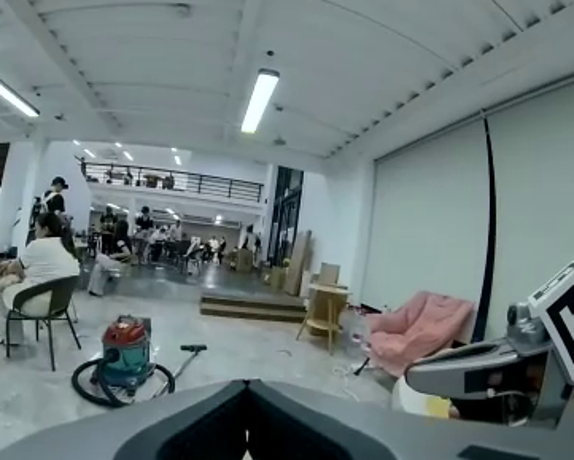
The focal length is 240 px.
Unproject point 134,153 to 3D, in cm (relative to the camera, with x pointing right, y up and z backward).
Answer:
(-321.2, 176.3, -451.1)

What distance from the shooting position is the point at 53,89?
2091mm

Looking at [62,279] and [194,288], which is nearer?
[62,279]

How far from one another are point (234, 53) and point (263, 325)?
323.7 centimetres

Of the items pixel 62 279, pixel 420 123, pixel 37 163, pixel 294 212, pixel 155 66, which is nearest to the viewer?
pixel 62 279

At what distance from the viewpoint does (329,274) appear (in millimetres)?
3853

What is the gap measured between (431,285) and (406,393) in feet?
4.320

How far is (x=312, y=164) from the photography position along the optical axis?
4428 millimetres

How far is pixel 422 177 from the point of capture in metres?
2.722

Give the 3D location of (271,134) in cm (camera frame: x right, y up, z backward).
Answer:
(-22.1, 151.7, -375.3)

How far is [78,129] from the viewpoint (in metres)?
3.107

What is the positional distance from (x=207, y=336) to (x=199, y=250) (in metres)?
2.866

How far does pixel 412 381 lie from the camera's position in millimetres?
181

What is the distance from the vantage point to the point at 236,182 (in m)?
5.336

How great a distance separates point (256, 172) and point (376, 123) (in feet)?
9.882

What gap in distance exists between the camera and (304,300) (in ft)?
13.748

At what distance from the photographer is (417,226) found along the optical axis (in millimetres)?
2677

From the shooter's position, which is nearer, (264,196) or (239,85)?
(239,85)

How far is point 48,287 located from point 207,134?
131.85 inches

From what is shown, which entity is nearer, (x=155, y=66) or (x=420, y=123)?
(x=155, y=66)

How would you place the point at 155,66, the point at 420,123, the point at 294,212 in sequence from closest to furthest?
the point at 155,66, the point at 420,123, the point at 294,212

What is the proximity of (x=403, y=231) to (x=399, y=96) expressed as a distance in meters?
1.542

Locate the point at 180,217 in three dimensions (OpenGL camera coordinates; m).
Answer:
(-2.324, 0.325, -4.970)
